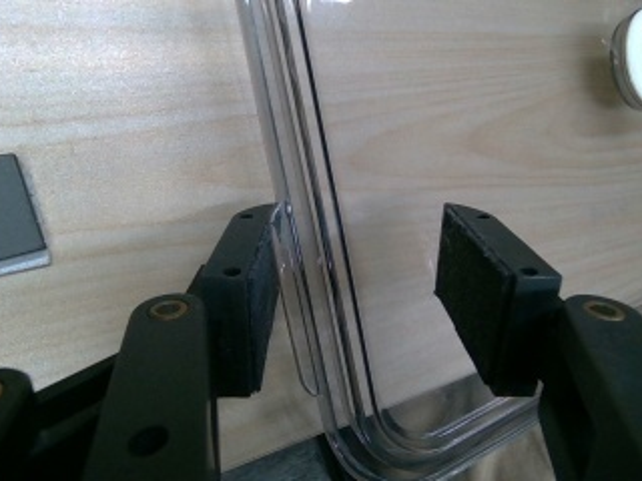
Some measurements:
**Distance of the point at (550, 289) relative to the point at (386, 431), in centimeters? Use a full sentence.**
The vector from the point at (386, 431) to the point at (550, 289) has a length of 6.4 cm.

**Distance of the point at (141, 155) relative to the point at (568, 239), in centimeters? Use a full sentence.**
The vector from the point at (568, 239) to the point at (141, 155) has a length of 14.5 cm.

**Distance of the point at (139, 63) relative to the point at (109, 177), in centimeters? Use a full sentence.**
The vector from the point at (109, 177) to the point at (139, 63) has a length of 2.9 cm.

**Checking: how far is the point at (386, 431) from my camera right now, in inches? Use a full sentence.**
Measured from the camera, the point at (386, 431) is 4.5 in away.

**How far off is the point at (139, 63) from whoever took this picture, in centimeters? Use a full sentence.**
The range from the camera to the point at (139, 63) is 10.4 cm.

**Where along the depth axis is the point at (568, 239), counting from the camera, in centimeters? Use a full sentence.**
The point at (568, 239) lies at roughly 15.7 cm from the camera.

